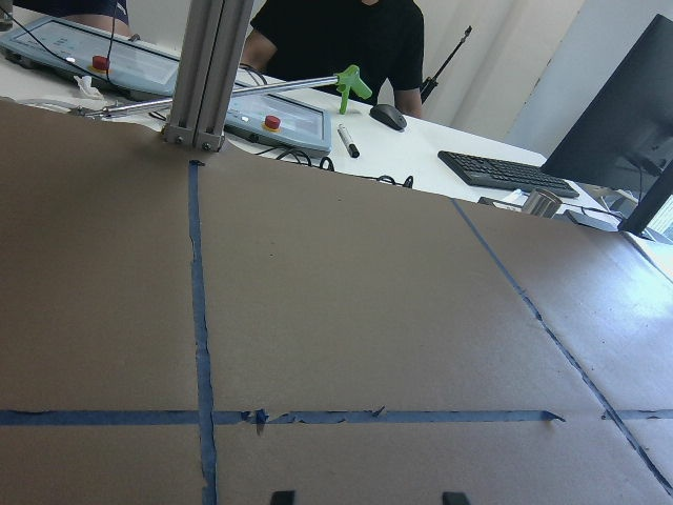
Q1. Quick one: depth of the surface at (7, 68)?
A1. roughly 0.809 m

Q2. Quick one: depth of the surface at (169, 439)?
A2. roughly 0.301 m

Q3. Quick one: depth of the surface at (528, 452)?
A3. roughly 0.400 m

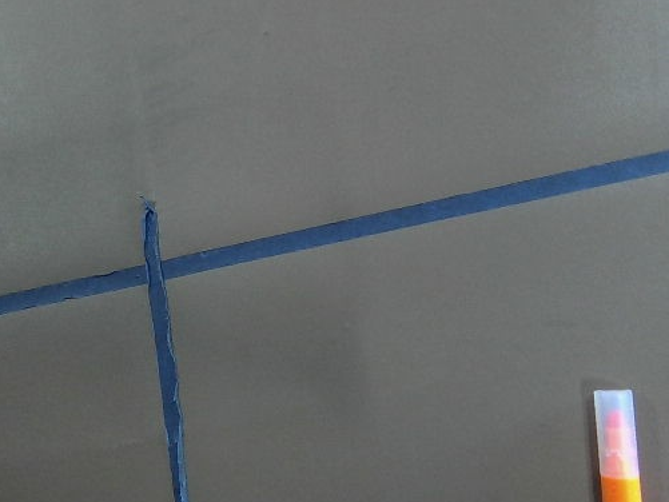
Q4. Quick one: depth of the surface at (56, 309)?
A4. roughly 0.330 m

Q5. Quick one: depth of the surface at (263, 4)?
A5. roughly 0.335 m

Q6. Quick one: depth of the surface at (24, 195)?
A6. roughly 0.345 m

